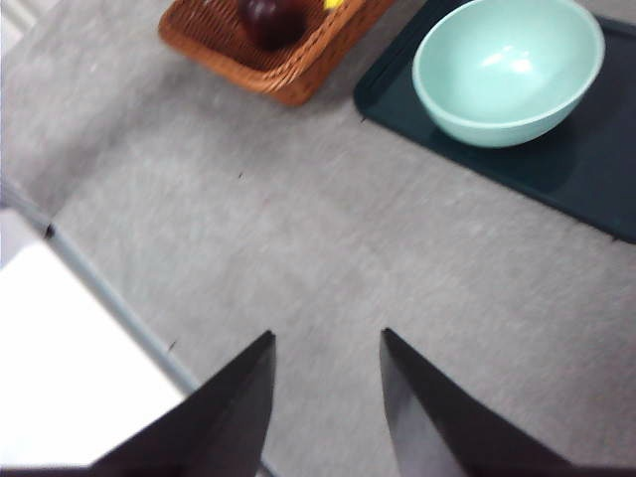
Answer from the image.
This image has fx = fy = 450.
<question>Determine which of the wicker basket at pixel (202, 29) and the dark tray at pixel (577, 169) is closer to the gripper's fingertips and name it.</question>
<answer>dark tray</answer>
<question>Considering only horizontal position, should the teal bowl at pixel (504, 69) be moved right or left to be centred in the frame?</question>
<answer>left</answer>
<question>Considering only up and down in the image, which one takes the gripper away from the teal bowl at pixel (504, 69)?</question>
<answer>down</answer>
